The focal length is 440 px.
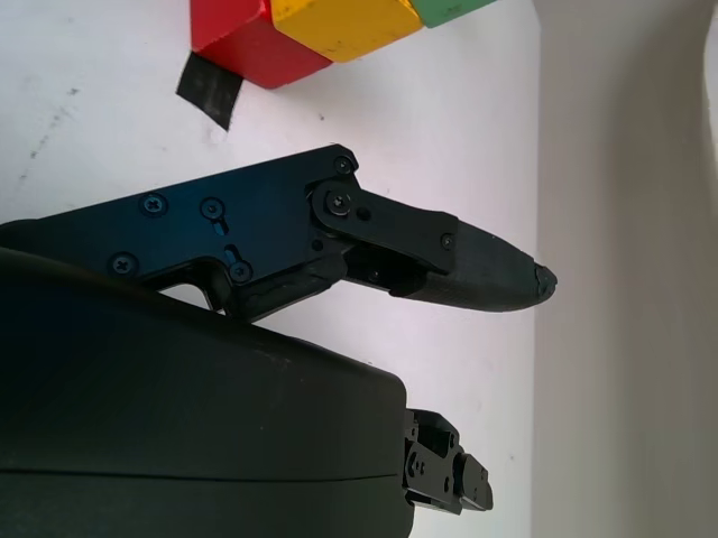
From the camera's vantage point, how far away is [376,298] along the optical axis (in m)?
0.31

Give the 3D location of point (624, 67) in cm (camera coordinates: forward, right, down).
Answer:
(92.0, 53.9, -42.6)

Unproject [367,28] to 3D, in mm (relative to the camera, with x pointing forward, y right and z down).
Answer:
(183, 0, -101)

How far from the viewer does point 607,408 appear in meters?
0.73

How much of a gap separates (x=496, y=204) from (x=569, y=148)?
19.52 inches

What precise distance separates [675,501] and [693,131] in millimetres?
664

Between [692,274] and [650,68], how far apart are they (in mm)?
461

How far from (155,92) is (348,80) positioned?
0.15 m

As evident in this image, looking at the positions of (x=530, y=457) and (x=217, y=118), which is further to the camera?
(x=530, y=457)

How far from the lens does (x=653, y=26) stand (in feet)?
2.98

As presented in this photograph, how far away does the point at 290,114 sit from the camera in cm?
25.3

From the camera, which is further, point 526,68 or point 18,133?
point 526,68

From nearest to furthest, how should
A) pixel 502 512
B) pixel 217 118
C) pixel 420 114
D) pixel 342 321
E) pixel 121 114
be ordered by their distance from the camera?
pixel 121 114, pixel 217 118, pixel 342 321, pixel 420 114, pixel 502 512

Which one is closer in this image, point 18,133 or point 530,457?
point 18,133

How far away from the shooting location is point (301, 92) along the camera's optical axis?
263mm

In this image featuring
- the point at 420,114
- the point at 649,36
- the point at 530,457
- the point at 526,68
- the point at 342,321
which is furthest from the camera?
the point at 649,36

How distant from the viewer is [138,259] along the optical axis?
0.237 feet

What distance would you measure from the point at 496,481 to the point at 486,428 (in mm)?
66

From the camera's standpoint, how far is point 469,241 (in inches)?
4.06

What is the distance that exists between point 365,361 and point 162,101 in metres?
0.19

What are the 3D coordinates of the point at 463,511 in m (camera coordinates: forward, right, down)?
(0.411, 0.090, 0.227)

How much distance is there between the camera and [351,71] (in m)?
0.31

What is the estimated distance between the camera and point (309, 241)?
86 millimetres
